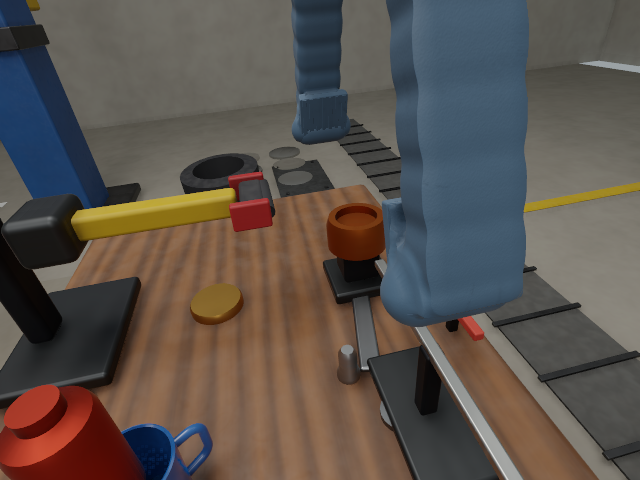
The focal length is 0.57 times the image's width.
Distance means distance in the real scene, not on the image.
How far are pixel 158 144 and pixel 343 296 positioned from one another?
176.65 inches

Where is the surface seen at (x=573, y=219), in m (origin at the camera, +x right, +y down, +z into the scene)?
(1.612, -0.130, 2.371)

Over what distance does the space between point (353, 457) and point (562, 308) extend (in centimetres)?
164.1

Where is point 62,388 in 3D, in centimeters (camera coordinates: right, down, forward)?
(-21.7, 12.5, 31.5)

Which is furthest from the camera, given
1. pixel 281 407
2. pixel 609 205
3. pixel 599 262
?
pixel 609 205

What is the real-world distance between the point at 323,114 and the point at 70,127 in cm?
302.9

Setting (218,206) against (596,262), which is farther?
(596,262)

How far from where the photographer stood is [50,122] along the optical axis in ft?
7.920

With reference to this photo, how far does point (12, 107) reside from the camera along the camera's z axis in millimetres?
2326

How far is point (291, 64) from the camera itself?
5570 mm

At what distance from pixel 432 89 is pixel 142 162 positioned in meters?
4.417

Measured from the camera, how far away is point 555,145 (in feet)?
11.285

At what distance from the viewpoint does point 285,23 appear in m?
5.280

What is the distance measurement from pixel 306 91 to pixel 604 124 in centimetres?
469.2

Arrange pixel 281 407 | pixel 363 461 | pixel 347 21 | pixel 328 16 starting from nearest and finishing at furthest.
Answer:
1. pixel 328 16
2. pixel 363 461
3. pixel 281 407
4. pixel 347 21

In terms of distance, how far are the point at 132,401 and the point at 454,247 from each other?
59.9 centimetres

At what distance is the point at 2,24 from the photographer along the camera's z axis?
211.3 cm

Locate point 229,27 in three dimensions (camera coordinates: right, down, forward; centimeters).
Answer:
(-125.2, -294.1, 516.1)

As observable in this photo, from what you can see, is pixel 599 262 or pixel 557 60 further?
pixel 557 60

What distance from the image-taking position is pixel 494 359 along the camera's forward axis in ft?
1.863

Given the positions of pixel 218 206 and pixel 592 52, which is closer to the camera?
pixel 218 206

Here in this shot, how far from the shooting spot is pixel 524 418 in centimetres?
48.8

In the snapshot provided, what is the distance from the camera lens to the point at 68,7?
4.685 meters
